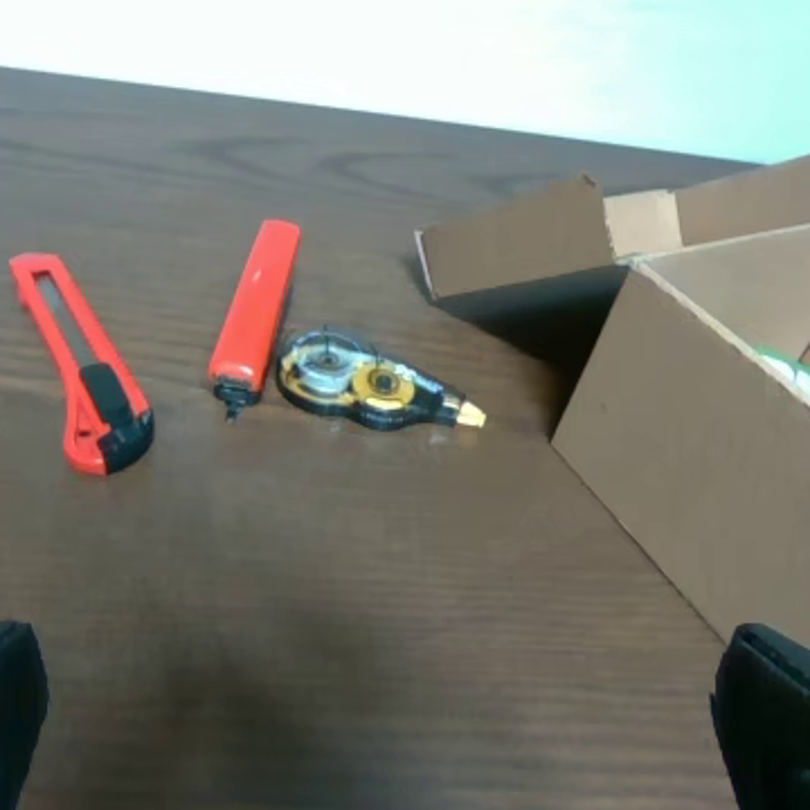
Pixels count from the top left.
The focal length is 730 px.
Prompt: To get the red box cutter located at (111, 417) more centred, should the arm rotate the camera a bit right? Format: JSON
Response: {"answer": "no"}

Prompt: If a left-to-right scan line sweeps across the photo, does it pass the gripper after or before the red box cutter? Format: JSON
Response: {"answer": "after"}

